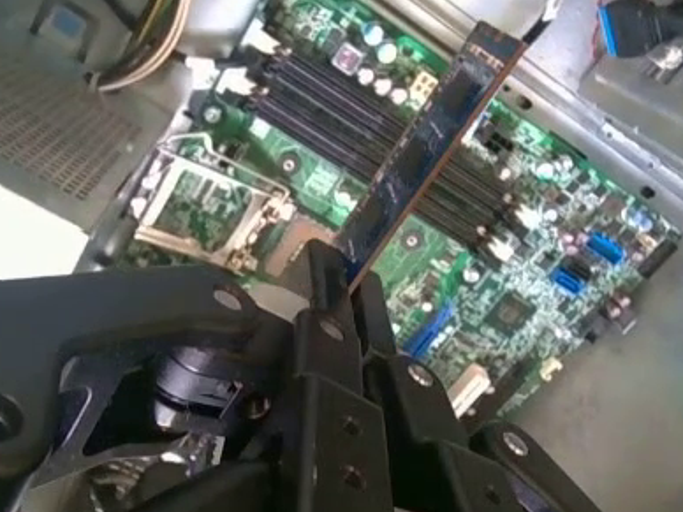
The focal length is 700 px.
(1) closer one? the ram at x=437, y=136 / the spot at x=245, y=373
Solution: The spot at x=245, y=373.
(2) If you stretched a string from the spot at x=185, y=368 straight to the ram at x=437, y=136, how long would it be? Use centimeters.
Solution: 7.1 cm.
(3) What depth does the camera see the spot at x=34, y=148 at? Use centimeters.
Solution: 23.0 cm.
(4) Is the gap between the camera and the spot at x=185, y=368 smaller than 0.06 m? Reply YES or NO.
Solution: NO.
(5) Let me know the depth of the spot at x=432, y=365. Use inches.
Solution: 15.7 in.
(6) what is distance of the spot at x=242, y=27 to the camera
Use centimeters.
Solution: 32.8 cm.
